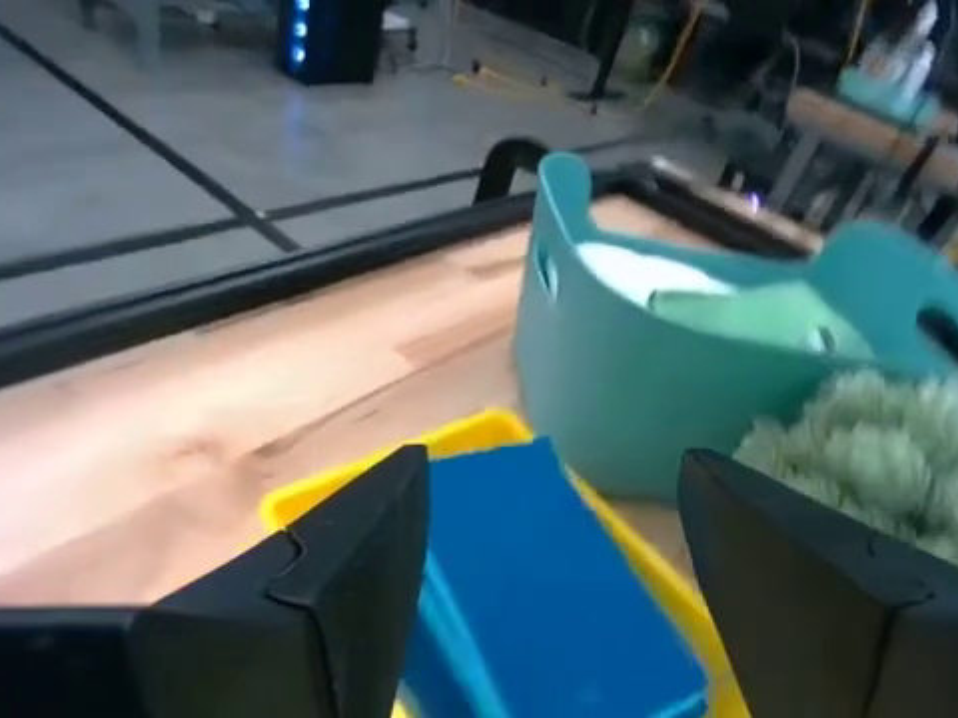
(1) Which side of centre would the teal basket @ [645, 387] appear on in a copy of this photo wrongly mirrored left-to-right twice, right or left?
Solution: Right
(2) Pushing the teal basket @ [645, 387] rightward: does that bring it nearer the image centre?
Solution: No
